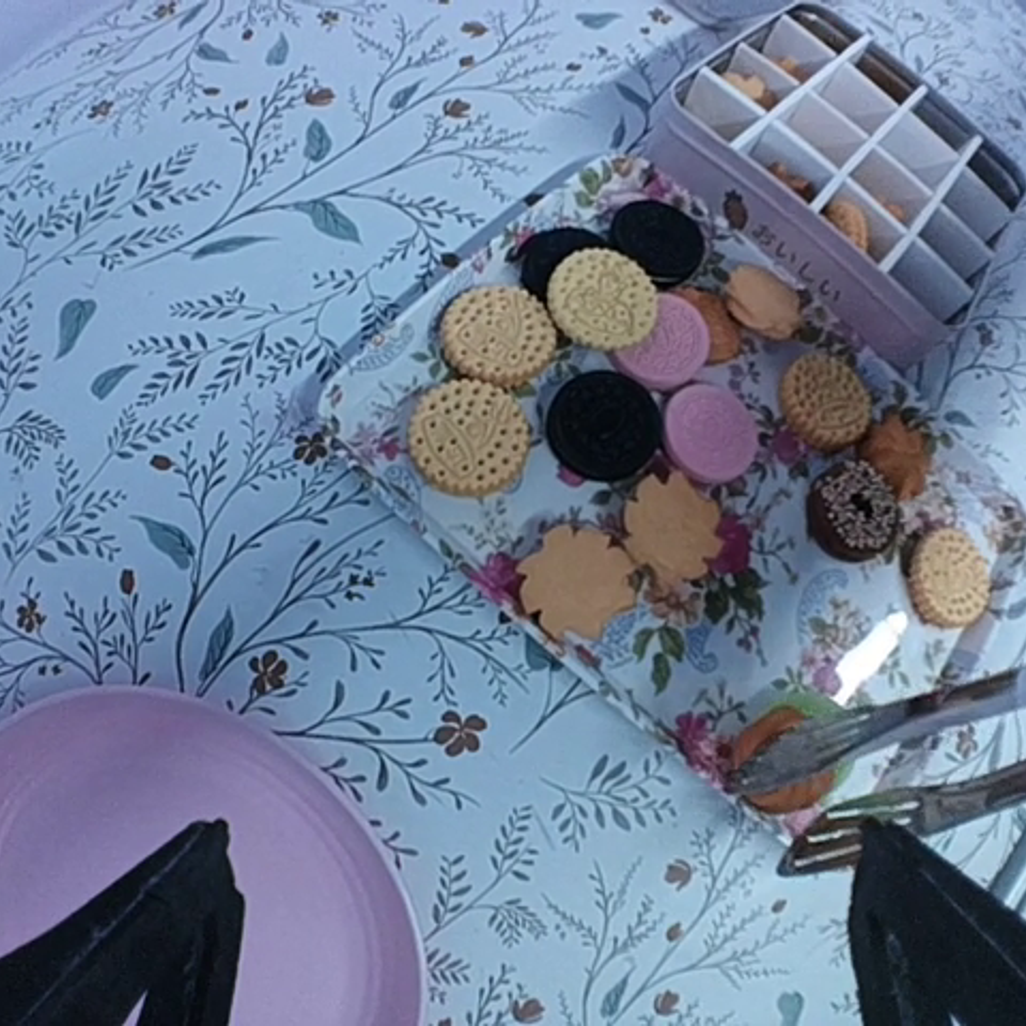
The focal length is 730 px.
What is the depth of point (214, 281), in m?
0.29
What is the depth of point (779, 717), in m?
0.27
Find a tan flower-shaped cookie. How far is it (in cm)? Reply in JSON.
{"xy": [578, 571], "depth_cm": 27.0}
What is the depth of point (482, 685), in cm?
26.9
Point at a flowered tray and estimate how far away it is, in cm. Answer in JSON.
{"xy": [787, 625], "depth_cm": 29.4}
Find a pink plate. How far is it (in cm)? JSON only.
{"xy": [88, 779], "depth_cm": 22.2}
